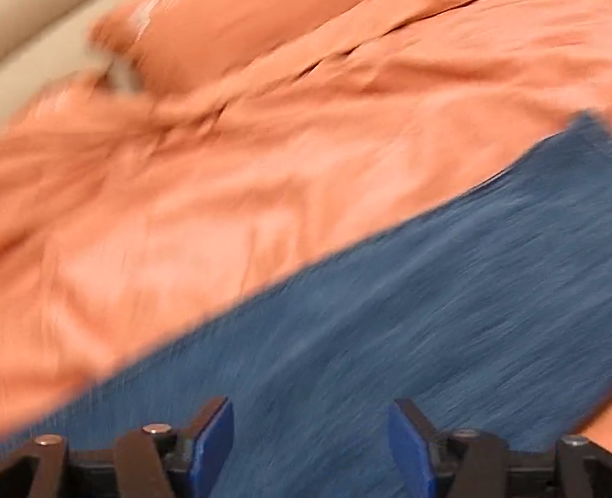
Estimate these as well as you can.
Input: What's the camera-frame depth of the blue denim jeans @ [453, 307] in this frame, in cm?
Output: 25.1
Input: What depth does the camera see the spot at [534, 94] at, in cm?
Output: 36.4
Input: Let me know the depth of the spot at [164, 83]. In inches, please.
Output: 37.5
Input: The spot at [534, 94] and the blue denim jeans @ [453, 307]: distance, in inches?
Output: 8.8
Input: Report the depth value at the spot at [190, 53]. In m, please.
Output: 0.921
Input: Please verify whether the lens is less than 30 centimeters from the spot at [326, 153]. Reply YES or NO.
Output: NO
